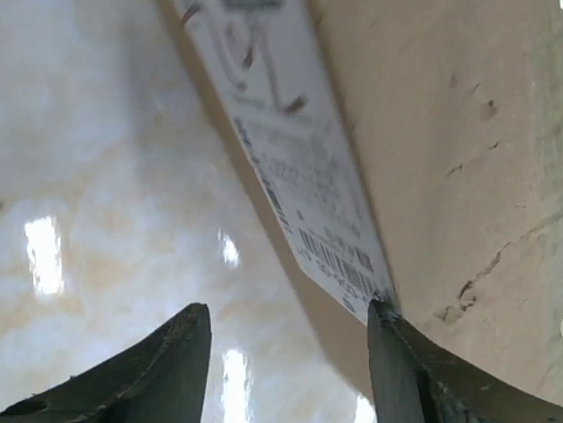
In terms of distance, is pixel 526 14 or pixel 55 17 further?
pixel 55 17

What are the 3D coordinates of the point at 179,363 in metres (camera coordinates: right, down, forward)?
(-0.022, 0.033, 0.107)

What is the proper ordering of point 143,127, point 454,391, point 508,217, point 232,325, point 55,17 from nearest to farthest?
point 454,391 → point 508,217 → point 55,17 → point 143,127 → point 232,325

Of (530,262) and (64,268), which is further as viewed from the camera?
(64,268)

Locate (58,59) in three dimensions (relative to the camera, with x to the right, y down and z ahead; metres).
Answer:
(-0.074, -0.050, 0.171)

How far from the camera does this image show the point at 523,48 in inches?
4.98

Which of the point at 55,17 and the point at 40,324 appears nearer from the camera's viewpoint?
the point at 55,17

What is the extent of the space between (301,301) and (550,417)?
0.194 m

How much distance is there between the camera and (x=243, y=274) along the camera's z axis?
235 millimetres

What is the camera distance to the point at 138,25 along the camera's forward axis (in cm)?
17.9

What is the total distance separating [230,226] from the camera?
22.3 cm

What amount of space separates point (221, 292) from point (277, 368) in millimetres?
62

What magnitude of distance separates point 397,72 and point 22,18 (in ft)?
0.401

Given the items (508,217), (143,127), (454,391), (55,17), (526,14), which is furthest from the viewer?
(143,127)

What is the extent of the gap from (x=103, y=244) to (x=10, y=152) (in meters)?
0.047

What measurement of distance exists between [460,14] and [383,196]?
4.4 cm

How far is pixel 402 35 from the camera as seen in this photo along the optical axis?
0.361 ft

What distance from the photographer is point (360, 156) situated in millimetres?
118

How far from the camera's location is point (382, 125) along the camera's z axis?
0.116 m

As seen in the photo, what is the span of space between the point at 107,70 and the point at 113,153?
0.097ft

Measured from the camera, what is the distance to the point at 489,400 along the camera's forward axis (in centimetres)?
7.5

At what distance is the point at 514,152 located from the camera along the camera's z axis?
5.44 inches

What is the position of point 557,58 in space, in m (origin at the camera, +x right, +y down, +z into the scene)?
(0.072, -0.040, 0.133)
